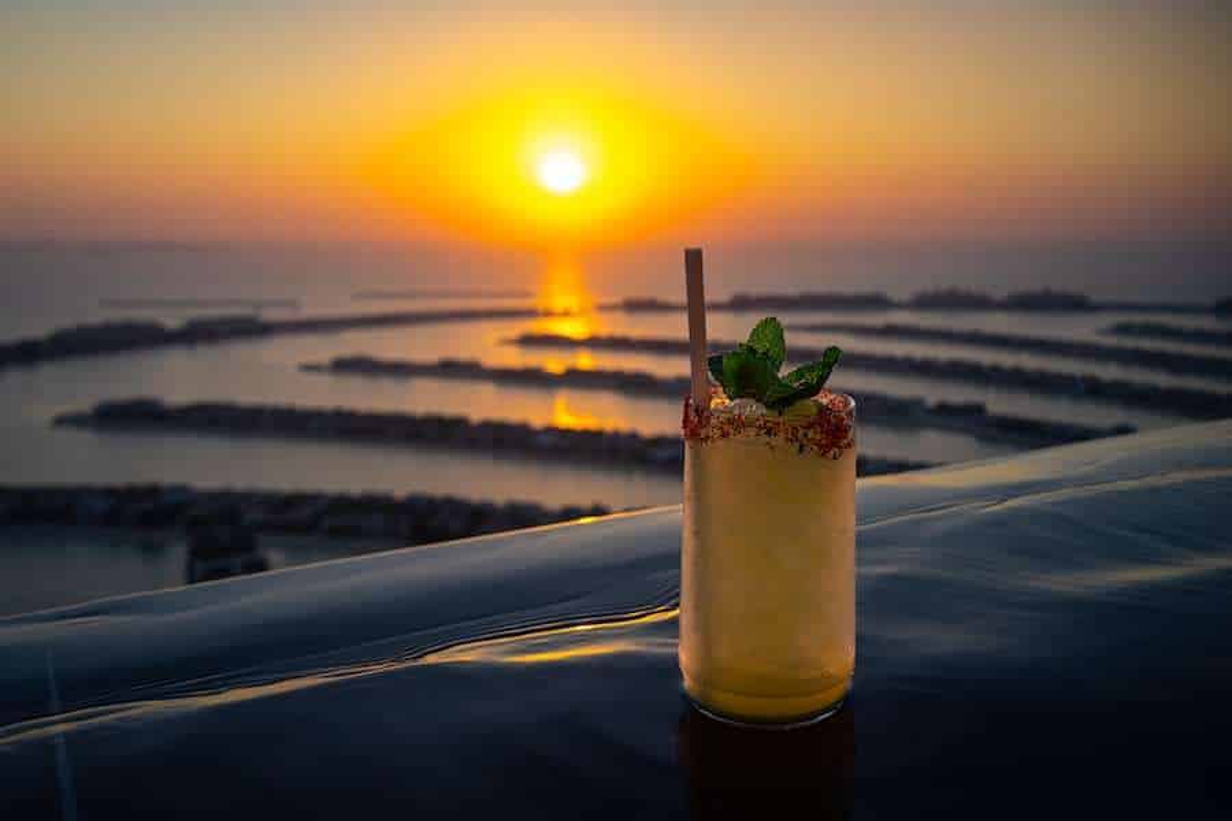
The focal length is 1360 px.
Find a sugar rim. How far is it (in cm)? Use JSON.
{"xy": [778, 426], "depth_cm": 58.5}
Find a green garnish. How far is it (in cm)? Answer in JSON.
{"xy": [765, 368], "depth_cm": 59.4}
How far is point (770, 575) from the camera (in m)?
0.599
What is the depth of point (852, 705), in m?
0.600
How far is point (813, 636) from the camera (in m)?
0.595
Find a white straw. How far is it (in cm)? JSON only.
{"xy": [697, 326], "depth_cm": 62.1}
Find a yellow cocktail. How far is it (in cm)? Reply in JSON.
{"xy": [768, 558], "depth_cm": 59.9}
